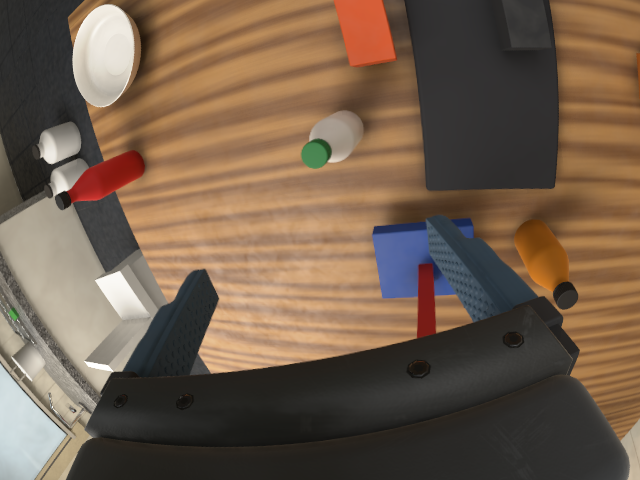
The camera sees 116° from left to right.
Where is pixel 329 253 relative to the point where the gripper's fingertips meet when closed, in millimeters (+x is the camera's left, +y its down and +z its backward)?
(-20, 15, -446)

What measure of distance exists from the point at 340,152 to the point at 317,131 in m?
0.038

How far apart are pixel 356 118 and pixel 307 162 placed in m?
0.160

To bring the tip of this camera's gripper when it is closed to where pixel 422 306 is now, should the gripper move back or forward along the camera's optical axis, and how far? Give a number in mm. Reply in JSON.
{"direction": "forward", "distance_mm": 247}

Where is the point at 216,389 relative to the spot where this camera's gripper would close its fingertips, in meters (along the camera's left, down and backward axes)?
(0.021, 0.023, 0.091)

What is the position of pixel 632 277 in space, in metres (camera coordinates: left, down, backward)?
(-0.664, 0.080, -0.431)

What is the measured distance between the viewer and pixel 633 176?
0.353m

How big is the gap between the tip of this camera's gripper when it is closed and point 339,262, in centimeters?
45.3

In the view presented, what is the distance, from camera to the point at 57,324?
6.198 ft

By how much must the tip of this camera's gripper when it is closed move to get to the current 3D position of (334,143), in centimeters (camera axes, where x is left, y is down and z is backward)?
(-1.9, -12.2, -20.0)

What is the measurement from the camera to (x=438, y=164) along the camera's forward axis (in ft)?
1.444

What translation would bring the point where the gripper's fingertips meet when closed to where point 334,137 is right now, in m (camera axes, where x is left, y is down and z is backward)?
(-0.019, -0.130, -0.203)

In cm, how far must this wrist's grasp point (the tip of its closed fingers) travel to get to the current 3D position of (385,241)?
35.1

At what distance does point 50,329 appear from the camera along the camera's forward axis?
181.6 cm

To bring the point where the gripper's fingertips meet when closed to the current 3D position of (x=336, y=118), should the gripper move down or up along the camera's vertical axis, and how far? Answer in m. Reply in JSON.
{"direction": "up", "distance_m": 0.165}

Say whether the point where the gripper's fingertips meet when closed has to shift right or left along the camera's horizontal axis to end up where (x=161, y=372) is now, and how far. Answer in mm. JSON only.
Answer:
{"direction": "left", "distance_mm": 54}

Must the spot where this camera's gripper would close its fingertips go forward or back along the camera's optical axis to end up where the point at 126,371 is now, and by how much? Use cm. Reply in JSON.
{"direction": "back", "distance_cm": 6.7}

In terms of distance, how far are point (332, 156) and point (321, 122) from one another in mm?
53

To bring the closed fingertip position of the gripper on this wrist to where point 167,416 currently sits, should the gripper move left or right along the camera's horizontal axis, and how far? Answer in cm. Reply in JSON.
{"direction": "left", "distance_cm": 3.1}

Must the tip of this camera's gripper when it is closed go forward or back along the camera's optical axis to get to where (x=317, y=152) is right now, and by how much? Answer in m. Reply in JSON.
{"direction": "forward", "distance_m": 0.170}
